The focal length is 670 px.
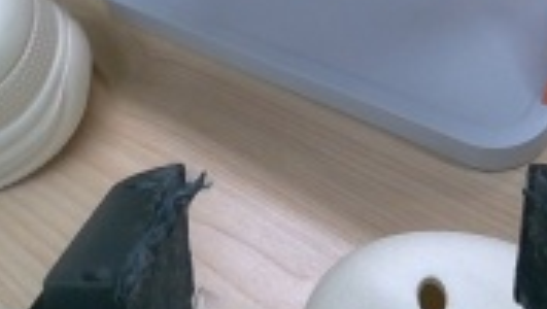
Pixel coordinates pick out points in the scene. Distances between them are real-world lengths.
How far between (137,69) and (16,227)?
0.302 feet

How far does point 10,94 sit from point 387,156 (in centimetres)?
14.8

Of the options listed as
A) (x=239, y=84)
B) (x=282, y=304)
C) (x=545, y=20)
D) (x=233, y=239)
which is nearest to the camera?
(x=282, y=304)

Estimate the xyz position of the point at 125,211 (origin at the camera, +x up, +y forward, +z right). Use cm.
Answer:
(-0.7, 8.6, -1.9)

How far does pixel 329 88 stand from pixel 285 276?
82 millimetres

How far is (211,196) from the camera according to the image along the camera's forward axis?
263mm

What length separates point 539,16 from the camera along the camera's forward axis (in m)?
0.269

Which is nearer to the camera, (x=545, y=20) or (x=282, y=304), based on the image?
(x=282, y=304)

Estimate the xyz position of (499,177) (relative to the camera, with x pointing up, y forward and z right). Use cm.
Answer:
(-0.8, 23.9, 8.1)

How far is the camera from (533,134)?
23.2 cm

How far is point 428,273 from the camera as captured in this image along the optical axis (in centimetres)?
15.0

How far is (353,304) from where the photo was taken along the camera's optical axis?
152mm

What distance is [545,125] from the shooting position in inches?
9.16

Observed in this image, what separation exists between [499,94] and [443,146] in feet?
0.095

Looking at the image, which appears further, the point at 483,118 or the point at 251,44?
the point at 251,44

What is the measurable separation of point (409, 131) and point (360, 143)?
0.79 inches

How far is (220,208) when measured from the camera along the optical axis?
0.258 metres

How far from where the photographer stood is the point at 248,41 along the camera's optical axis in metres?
0.304

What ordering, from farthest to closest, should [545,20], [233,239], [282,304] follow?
[545,20]
[233,239]
[282,304]

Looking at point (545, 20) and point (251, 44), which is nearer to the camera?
point (545, 20)

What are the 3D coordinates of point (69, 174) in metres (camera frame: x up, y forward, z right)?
(-0.009, 0.287, -0.086)

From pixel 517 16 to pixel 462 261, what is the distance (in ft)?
0.512

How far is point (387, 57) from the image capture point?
10.85 inches
